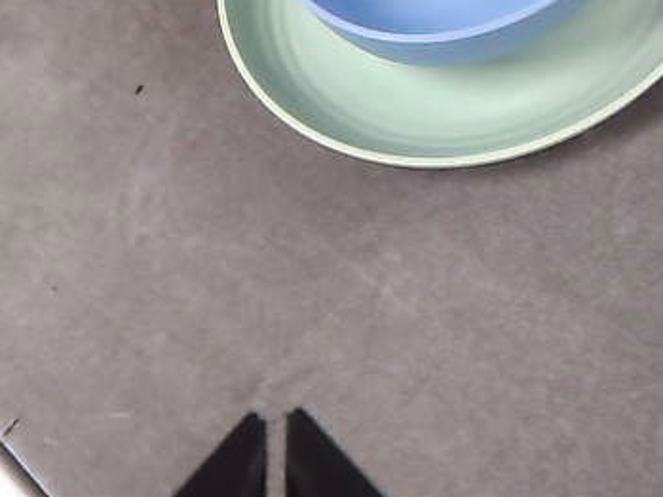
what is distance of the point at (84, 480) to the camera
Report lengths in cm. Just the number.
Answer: 33.2
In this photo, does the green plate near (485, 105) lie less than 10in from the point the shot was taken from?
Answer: No.
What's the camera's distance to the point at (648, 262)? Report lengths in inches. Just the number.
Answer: 11.9
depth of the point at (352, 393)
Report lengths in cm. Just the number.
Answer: 31.5
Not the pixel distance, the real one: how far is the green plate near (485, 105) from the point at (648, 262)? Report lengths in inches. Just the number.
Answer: 3.3
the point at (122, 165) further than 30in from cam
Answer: No.
